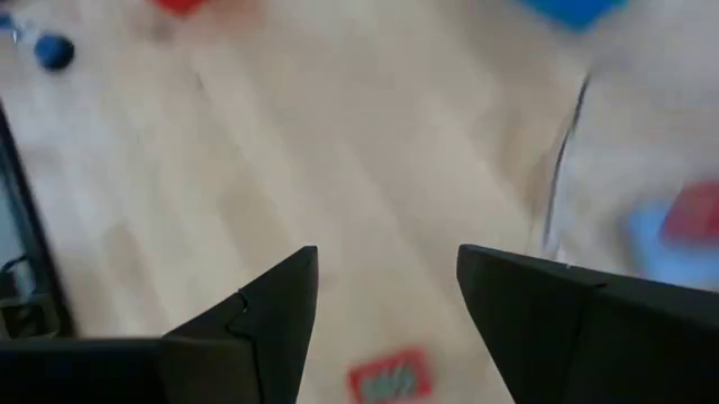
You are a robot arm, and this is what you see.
Project the fingertip-to-red block seen at column 388, row 380 vector onto the approach axis: how long is it, in centimetres? For the fingertips to be even with the red block seen at column 388, row 380, the arm must advance 12.2 cm.
Where does the red block seen at column 388, row 380 lie vertically with respect to the gripper's line of approach, according to the wrist camera, in centimetres? From the hand camera's perspective, the red block seen at column 388, row 380 is offset from the gripper centerline by 17.7 cm down.
